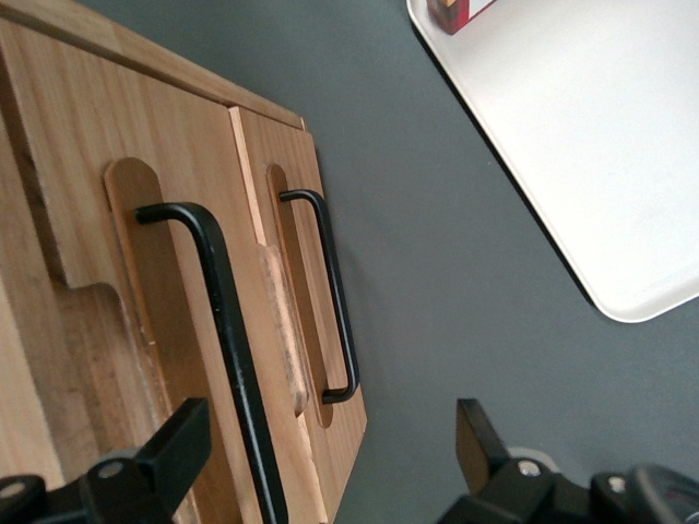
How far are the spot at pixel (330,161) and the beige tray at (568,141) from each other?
22.5 cm
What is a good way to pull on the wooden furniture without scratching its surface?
Grip a black handle
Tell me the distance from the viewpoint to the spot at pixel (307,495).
29.6 cm
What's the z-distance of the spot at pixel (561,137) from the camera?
37.8 cm
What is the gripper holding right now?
The gripper isn't holding anything.
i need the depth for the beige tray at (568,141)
37.8 cm
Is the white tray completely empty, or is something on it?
It is mostly empty, with a red item at its edge.
